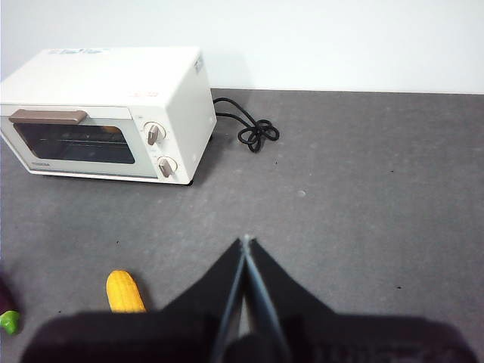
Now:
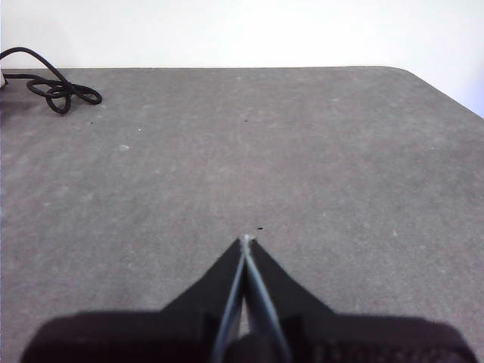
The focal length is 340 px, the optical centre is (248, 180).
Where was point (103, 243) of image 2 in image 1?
[302, 279]
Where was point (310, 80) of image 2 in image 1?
[458, 116]
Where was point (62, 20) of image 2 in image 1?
[247, 55]
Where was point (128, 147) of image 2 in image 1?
[304, 193]
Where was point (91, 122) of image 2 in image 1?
[275, 162]
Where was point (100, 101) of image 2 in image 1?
[278, 137]
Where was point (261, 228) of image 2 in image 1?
[399, 287]
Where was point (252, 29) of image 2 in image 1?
[408, 62]
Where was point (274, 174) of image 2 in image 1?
[413, 237]
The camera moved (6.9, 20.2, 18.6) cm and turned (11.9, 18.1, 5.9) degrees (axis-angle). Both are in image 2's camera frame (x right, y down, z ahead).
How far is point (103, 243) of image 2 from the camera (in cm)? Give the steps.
Same point in image 1: (302, 279)
Lens distortion: small
With the camera's turn undone = (302, 279) rotated by (-11.9, -18.1, -5.9) degrees = (208, 360)
Disparity in y = 360 - 243 = 117 px
Pixels from centre = 360 - 180 = 180 px
Depth = (focal length * move down - pixels from centre * move ahead) / disparity = (340 * 20.2 - 180 * 18.6) / 117 = (6868 - 3348) / 117 = 3520 / 117 = 30.1 cm
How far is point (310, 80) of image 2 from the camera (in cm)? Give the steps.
Same point in image 1: (458, 116)
Lens distortion: small
With the camera's turn undone = (458, 116) rotated by (-11.9, -18.1, -5.9) degrees = (325, 178)
Disparity in y = 178 - 80 = 98 px
Pixels from centre = 178 - 180 = -2 px
Depth = (focal length * move down - pixels from centre * move ahead) / disparity = (340 * 20.2 - (-2) * 18.6) / 98 = (6868 - (-37.2)) / 98 = 6905.2 / 98 = 70.5 cm
